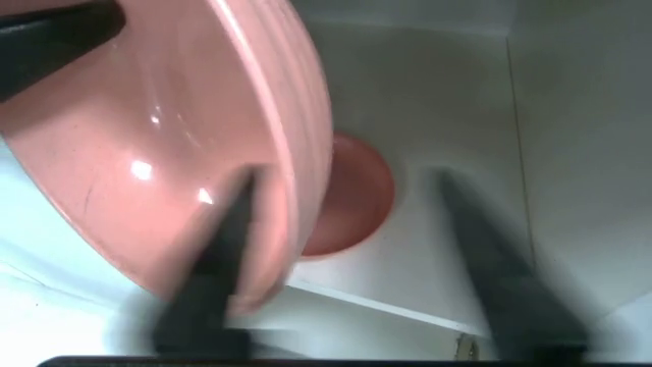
pixel (142,243) observed depth ... 16 cm
less depth (pixel (520,51) vs pixel (75,188)) ... pixel (75,188)
Euclidean pixel (142,243)–pixel (169,212) ... 2 cm
lens-to-pixel (357,232) distance ... 33 cm
Distance (pixel (75,188), pixel (492,54)) ... 57 cm
camera depth of pixel (169,212) ... 16 cm
